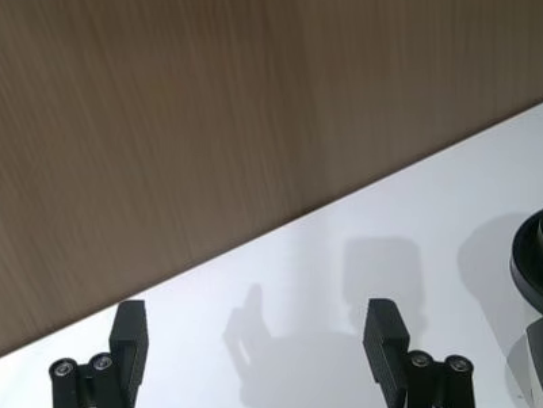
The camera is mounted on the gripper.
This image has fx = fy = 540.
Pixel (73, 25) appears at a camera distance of 0.311 m.
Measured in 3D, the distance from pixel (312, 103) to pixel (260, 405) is 0.231 m.
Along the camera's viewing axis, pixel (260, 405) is 0.295 m out.
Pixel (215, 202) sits 0.409 m from the camera.
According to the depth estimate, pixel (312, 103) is 0.421 m from the camera.
